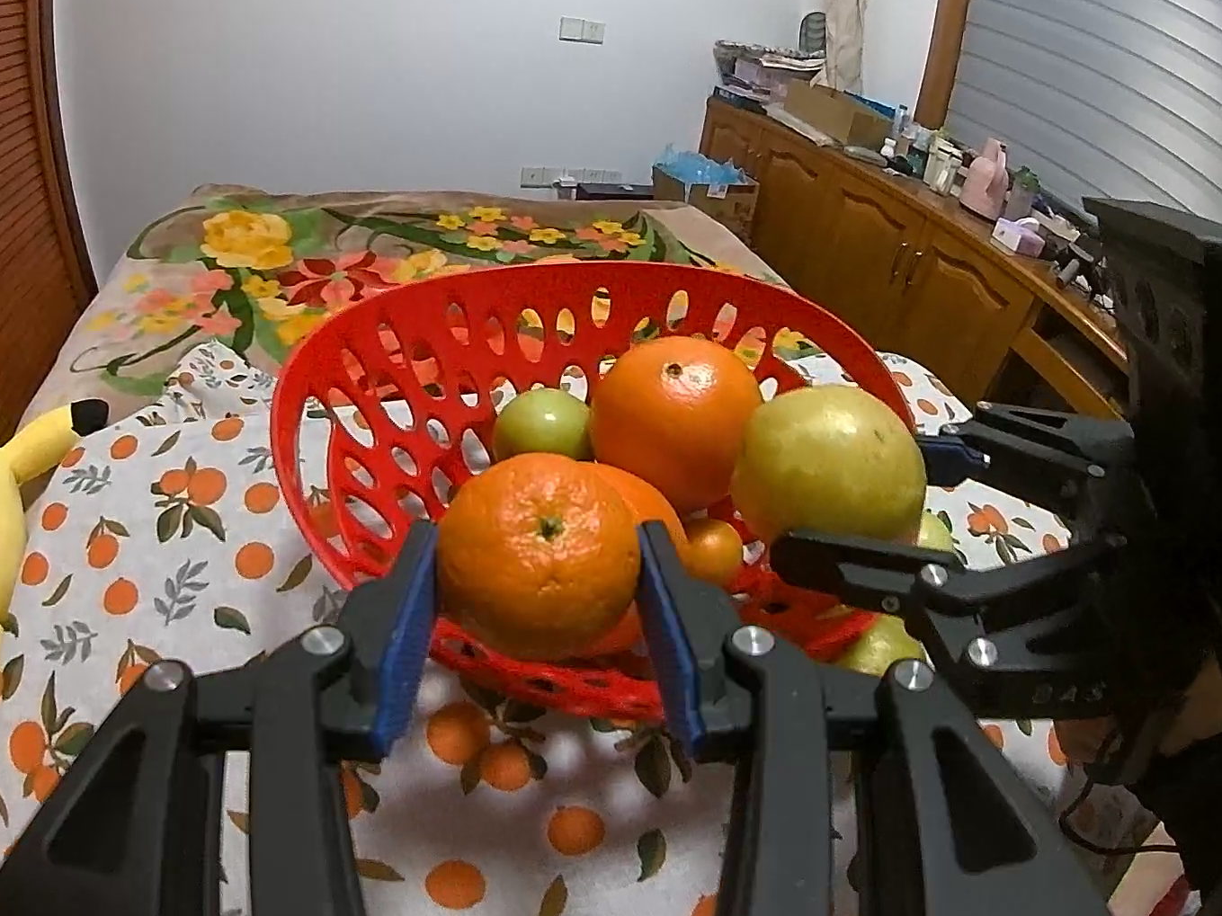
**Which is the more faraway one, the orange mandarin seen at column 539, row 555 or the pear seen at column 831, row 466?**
pear

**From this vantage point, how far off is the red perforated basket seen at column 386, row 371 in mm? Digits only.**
238

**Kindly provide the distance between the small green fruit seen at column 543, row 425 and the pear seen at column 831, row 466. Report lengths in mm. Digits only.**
142

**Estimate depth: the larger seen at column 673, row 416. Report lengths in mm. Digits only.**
210

